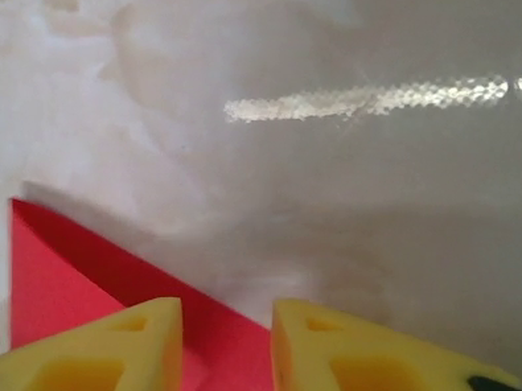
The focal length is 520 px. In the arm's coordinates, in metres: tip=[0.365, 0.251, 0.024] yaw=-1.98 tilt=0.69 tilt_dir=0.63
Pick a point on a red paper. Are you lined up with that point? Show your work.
Red paper: pixel (73, 278)
Going straight down, the gripper lands at: (272, 290)
Error right in the image ≈ -0.052 m
Error up in the image ≈ -0.007 m (measured parallel to the ground, though from here the point appears above the landing spot)
Image right, in the arm's axes = (cos(yaw), sin(yaw)) = (cos(-1.98), sin(-1.98)) = (-0.398, -0.917)
Image up, in the arm's axes = (-sin(yaw), cos(yaw)) = (0.917, -0.398)
Move = error right × image right + error up × image up = -0.052 × (-0.398, -0.917) + (-0.007) × (0.917, -0.398) = (0.014, 0.050) m
Goal = tip + move = (0.365, 0.251) + (0.014, 0.050) = (0.379, 0.301) m
Distance to move = √(0.014² + 0.050²) = 0.052 m
Lined up (within 0.02 m)? 0.052 ≥ 0.02, so no
